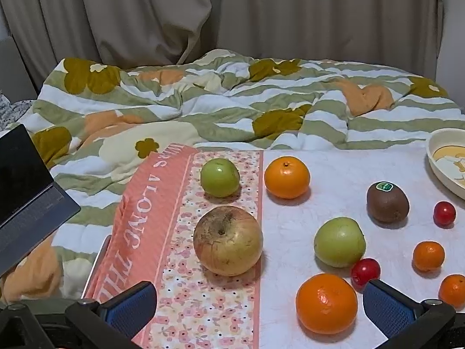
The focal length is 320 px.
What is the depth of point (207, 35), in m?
1.356
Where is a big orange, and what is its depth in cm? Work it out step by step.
Pixel: (326, 303)
Opposite edges: (326, 273), (326, 336)
Apparent size = 336 - 273 = 63 px
Physical size ≈ 5.8 cm
Depth = focal length × physical size / apparent size = 320 × 5.8 / 63 = 29.5 cm
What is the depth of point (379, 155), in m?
0.499
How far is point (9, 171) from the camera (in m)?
0.696
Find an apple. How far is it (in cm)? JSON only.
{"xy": [228, 240], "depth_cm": 30.9}
